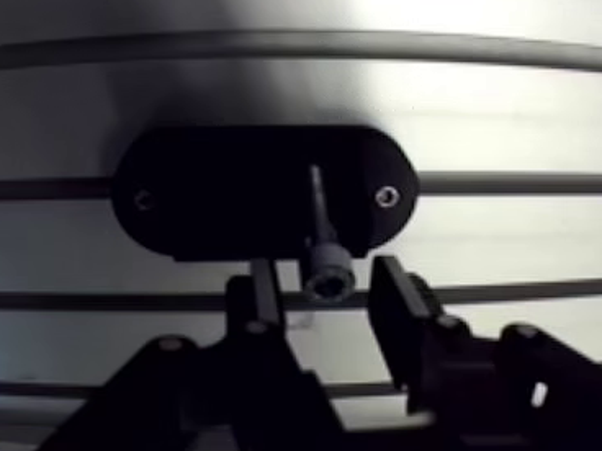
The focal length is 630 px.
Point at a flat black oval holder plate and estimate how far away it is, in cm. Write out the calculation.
Location: (211, 193)
Endpoints: (110, 193), (417, 193)
Size in the image = 417 - 110 = 307 px
Physical size ~ 10.4 cm
Depth = focal length * physical size / size in the image = 630 * 10.4 / 307 = 21.3 cm
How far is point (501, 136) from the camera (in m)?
0.20
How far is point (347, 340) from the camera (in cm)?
25.0
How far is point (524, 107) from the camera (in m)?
0.20
